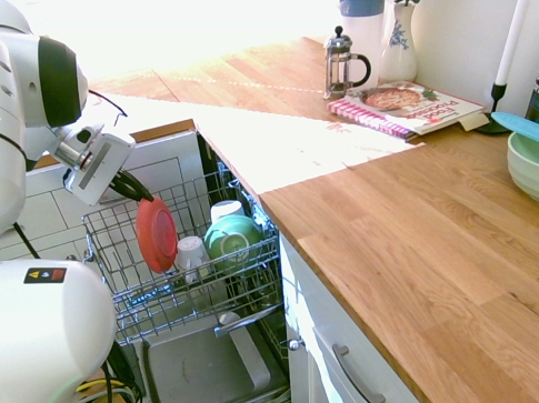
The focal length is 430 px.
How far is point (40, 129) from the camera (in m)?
0.837
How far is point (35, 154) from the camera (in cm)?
84.9
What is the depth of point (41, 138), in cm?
84.5
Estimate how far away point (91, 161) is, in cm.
97.0
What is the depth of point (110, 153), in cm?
95.4
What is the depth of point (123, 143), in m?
0.938
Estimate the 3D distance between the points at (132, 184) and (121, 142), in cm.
10.4
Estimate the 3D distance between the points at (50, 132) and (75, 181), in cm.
16.1
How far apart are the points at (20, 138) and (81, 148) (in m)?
0.132
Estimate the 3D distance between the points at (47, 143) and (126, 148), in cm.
15.5
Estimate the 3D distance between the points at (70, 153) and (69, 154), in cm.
0.4
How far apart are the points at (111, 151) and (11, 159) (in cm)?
20.5
